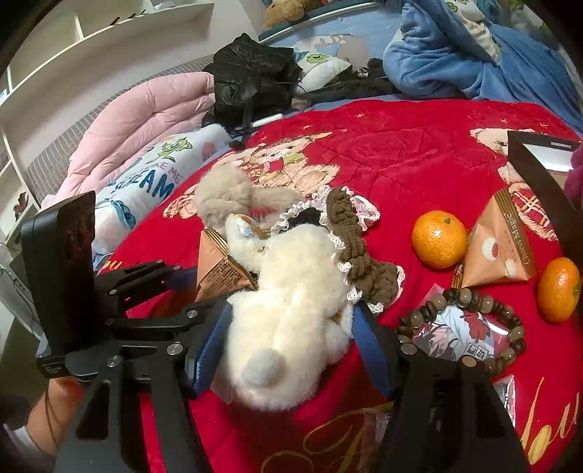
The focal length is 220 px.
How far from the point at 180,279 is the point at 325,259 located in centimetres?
12.7

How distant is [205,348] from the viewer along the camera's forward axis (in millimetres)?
75

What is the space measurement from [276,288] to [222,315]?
2.8 cm

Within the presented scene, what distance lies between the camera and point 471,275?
0.095 m

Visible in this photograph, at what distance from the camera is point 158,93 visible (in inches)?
27.95

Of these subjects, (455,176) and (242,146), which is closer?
(455,176)

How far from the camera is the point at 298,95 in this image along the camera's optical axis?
820 millimetres

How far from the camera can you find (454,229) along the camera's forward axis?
11.0cm

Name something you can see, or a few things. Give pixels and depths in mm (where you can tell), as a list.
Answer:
- white plush rabbit (292, 313): 95 mm
- wooden bead bracelet (463, 328)

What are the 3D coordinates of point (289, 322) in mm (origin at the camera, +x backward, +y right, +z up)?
(-93, -1, -32)

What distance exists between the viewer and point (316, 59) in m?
0.831

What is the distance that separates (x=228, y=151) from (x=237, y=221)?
0.516 m

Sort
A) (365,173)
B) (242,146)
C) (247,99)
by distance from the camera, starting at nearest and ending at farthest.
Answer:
1. (365,173)
2. (242,146)
3. (247,99)

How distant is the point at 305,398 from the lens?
0.284 ft

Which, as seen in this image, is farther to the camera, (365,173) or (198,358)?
(365,173)

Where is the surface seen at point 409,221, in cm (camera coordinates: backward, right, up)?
(-16.5, 9.7, 2.2)

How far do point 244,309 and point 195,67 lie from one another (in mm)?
1605

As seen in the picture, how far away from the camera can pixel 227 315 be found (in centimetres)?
9.9
